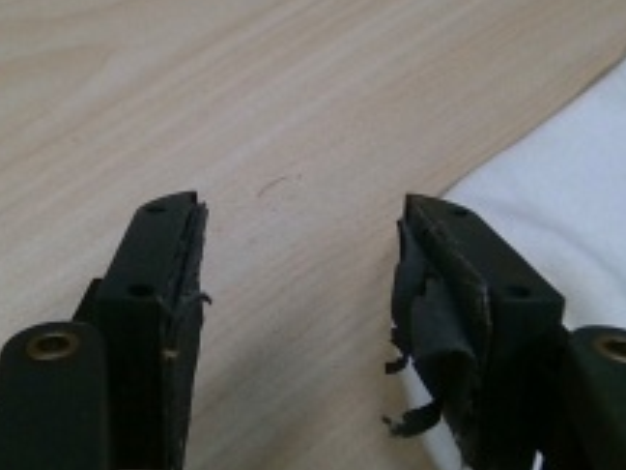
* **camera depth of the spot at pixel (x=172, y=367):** 7 cm
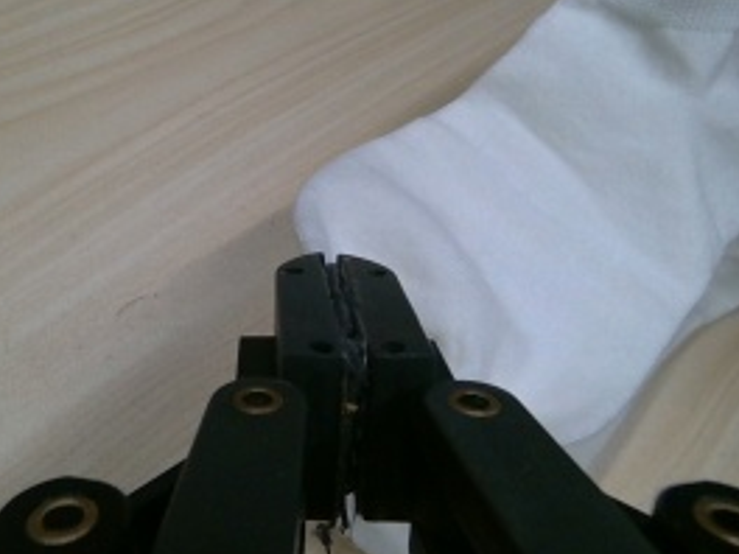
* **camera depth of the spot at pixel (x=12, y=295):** 14 cm
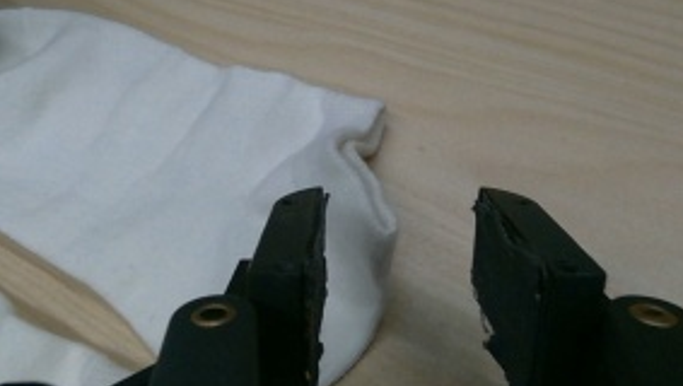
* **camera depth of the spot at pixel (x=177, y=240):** 13 cm
